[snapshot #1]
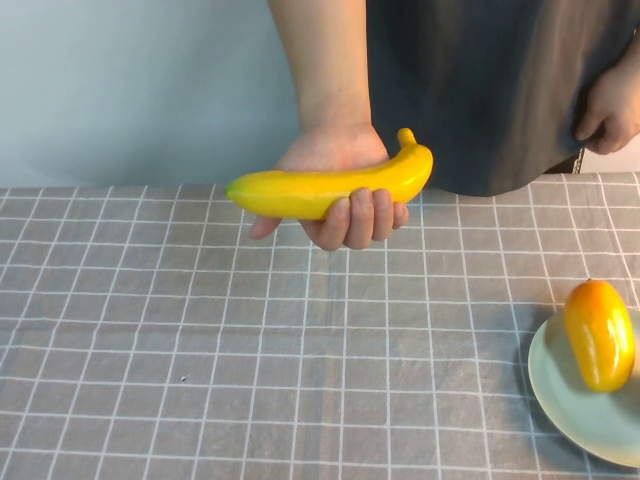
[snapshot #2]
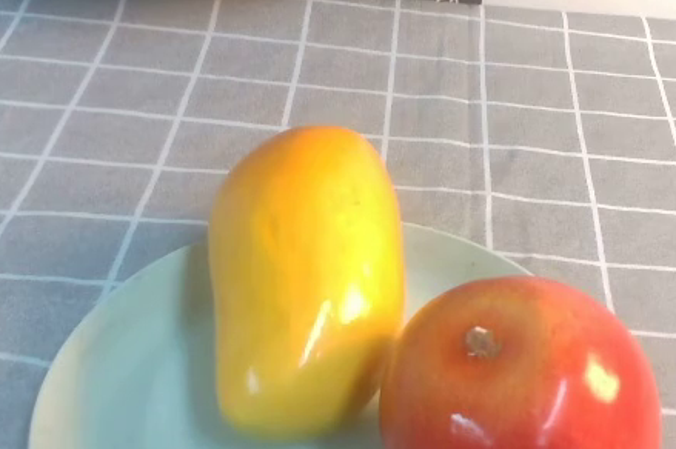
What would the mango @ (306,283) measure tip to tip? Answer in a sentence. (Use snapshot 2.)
It's 106mm long.

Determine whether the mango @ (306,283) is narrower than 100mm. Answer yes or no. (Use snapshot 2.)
Yes

